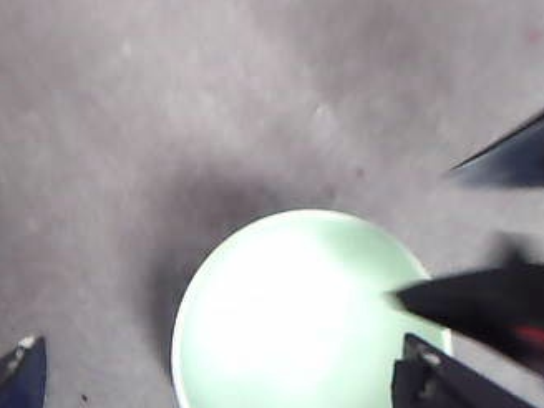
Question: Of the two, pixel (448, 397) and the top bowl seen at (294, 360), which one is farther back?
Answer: the top bowl seen at (294, 360)

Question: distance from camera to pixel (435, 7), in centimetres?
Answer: ~52.6 cm

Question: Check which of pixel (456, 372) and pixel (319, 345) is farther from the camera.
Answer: pixel (319, 345)

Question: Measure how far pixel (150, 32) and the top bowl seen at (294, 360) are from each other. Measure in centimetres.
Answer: ~23.2 cm

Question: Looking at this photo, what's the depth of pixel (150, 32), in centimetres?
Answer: ~49.5 cm

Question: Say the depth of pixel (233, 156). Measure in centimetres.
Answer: ~48.0 cm

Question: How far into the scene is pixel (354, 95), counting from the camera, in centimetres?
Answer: ~50.2 cm

